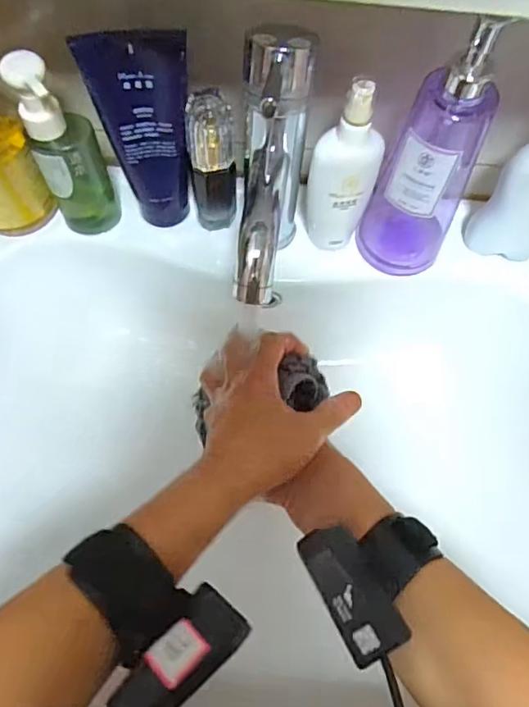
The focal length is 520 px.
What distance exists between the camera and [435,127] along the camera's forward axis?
34.8 centimetres

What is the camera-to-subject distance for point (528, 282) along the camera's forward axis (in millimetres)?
477

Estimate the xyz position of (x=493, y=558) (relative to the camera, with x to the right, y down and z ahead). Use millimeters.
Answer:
(202, 180, 459)

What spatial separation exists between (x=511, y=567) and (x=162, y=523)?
32.8 centimetres

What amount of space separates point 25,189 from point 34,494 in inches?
10.11

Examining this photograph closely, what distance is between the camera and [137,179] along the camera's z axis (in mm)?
421

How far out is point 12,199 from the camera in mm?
412

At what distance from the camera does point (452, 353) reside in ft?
1.754

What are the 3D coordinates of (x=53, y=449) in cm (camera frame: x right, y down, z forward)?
(-19.1, 8.6, 47.0)

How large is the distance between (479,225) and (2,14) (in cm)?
38.8

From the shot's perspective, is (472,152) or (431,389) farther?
(431,389)

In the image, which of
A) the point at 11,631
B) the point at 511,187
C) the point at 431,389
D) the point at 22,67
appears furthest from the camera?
the point at 431,389

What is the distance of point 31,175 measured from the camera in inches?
16.32

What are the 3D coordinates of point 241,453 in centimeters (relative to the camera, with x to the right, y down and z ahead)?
(-1.4, 5.8, 30.1)

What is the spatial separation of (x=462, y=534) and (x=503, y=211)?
0.295 meters

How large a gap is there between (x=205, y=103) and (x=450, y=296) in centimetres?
30.8

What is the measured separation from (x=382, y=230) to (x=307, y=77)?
0.164 meters

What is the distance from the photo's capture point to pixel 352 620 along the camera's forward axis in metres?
0.272

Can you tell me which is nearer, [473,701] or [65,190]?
[473,701]

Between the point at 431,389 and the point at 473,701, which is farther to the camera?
the point at 431,389

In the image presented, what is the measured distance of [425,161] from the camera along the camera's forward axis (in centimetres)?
35.6

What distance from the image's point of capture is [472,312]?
0.517m

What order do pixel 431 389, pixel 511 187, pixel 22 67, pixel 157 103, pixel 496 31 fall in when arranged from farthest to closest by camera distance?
pixel 431 389
pixel 511 187
pixel 157 103
pixel 22 67
pixel 496 31
